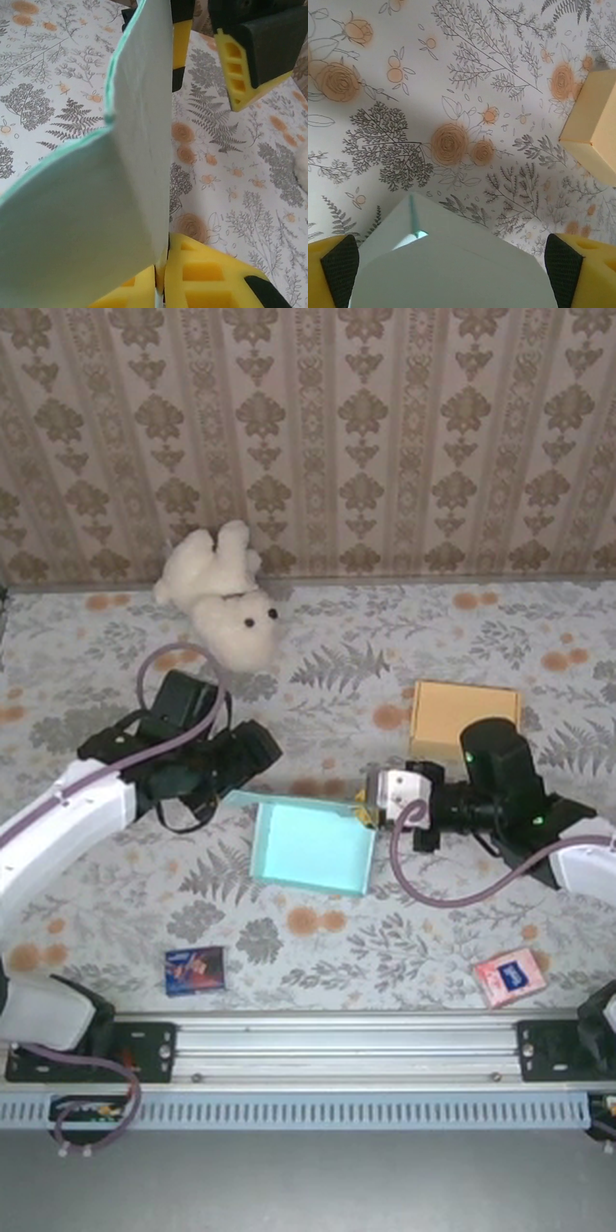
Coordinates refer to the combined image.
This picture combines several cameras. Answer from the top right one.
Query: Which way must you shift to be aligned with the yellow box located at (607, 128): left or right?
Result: That's right.
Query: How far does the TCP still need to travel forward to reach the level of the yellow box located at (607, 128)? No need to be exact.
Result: I'd say 8 in.
